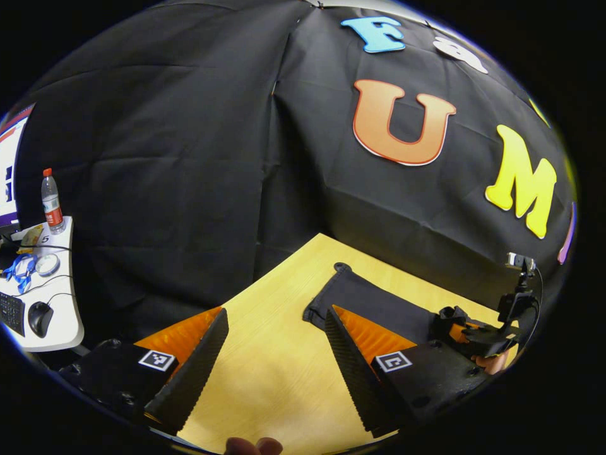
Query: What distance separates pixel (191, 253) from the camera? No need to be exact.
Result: 67cm.
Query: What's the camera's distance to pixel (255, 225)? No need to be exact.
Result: 76cm.
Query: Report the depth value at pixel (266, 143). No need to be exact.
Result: 65cm.
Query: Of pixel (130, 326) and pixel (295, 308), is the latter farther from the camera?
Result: No.
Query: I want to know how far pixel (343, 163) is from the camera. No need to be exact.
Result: 58cm.
